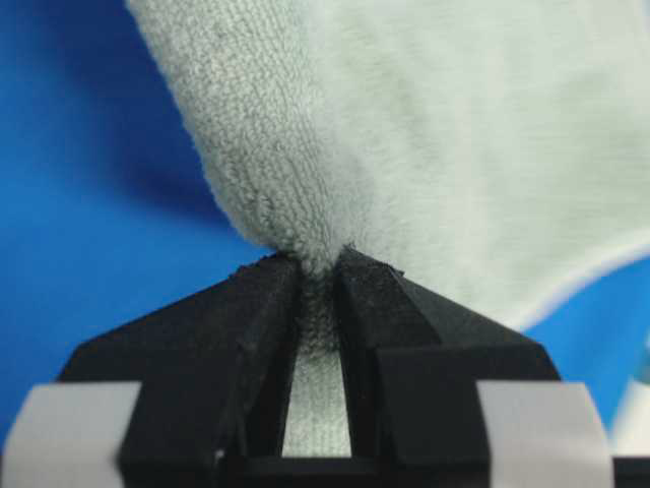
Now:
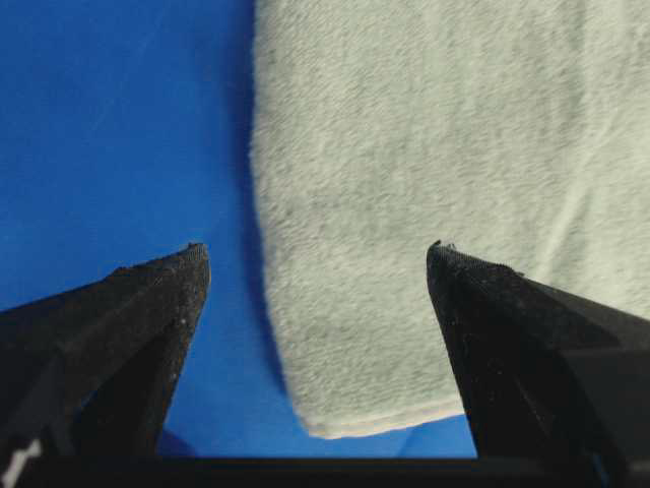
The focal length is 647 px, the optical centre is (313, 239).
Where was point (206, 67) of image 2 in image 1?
out of view
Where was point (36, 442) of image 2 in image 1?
on the gripper
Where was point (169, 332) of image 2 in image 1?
on the gripper
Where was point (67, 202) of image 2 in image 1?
out of view
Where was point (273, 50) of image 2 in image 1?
out of view
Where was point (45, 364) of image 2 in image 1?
on the gripper
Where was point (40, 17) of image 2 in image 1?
out of view
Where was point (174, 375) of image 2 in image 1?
on the gripper
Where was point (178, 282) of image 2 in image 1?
on the gripper
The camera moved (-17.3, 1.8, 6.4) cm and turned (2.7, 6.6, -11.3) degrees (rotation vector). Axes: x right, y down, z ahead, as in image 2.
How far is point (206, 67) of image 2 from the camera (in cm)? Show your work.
In image 1: out of view, so can't triangulate
Estimated depth ≈ 23.4 cm
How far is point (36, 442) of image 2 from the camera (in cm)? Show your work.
In image 1: it moves with the camera, so can't triangulate
Estimated depth ≈ 8.7 cm
